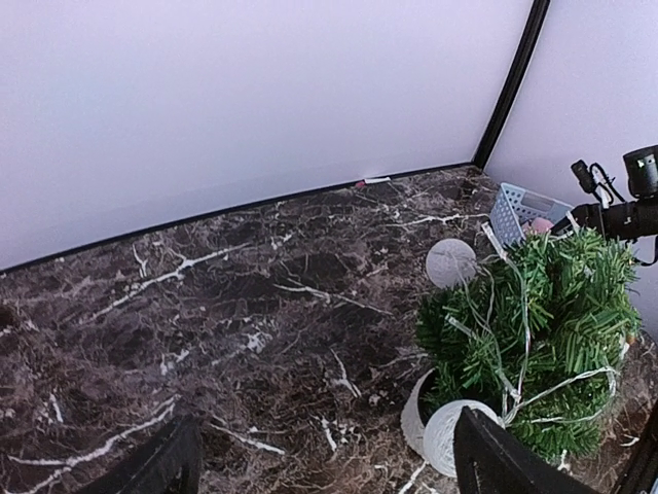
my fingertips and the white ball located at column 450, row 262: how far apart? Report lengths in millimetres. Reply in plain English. The separation between the fingertips and the white ball located at column 450, row 262 measures 250 millimetres.
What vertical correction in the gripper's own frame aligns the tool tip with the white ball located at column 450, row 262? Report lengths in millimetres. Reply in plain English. For the arm to point straight at the white ball located at column 450, row 262, its up/down shift in the gripper's frame is 51 millimetres down.
